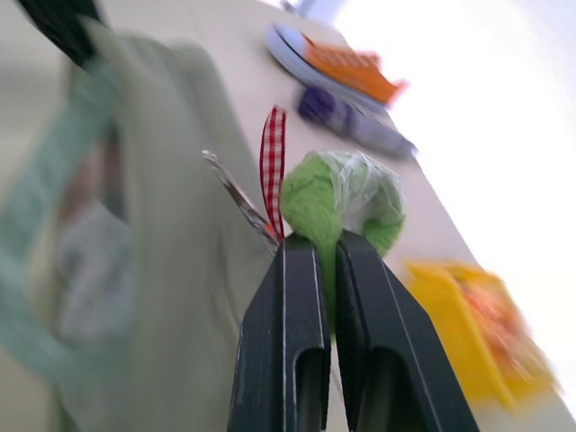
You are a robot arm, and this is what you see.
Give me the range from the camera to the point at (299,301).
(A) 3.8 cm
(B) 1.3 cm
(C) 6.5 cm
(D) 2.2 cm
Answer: (C)
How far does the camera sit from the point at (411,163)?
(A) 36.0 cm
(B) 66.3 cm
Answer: (B)
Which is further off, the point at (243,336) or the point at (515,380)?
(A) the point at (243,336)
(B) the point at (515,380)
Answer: (B)
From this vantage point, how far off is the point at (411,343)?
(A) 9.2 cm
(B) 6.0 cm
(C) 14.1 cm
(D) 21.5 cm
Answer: (B)
